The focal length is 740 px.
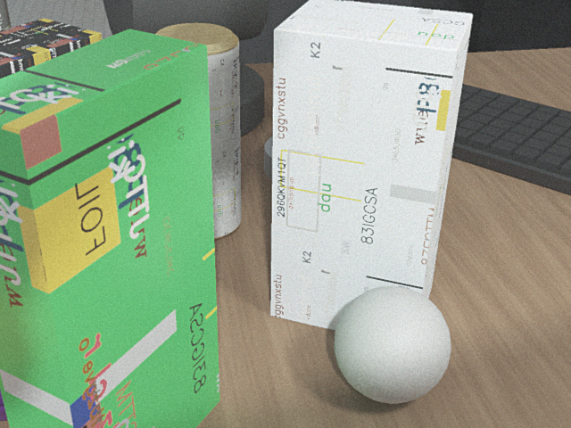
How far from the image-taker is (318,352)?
1.306 feet

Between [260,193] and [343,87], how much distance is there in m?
0.216

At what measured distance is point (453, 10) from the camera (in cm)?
155.6

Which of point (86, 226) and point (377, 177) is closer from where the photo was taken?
point (86, 226)

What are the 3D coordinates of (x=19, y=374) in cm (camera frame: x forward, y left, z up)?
(26.5, 9.6, -5.8)

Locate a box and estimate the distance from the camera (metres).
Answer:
[93, 233], 0.243 metres

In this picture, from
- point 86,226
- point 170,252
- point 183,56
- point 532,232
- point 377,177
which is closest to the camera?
point 86,226

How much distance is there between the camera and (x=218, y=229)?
0.482 metres

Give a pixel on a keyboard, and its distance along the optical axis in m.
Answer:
(559, 151), 0.580 m

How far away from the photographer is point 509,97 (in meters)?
0.675

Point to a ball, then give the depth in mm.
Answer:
(393, 344), 335 mm

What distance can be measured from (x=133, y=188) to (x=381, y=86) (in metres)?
0.133

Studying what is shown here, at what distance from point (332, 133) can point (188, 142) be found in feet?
0.316

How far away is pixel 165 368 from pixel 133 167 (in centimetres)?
9.9

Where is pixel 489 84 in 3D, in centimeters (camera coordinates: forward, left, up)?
(75.1, -20.7, 13.2)

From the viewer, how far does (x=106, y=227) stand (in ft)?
0.816

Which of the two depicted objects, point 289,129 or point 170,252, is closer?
point 170,252

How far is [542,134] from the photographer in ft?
1.991

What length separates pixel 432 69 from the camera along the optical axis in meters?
0.323

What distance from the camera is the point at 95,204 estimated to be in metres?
0.240
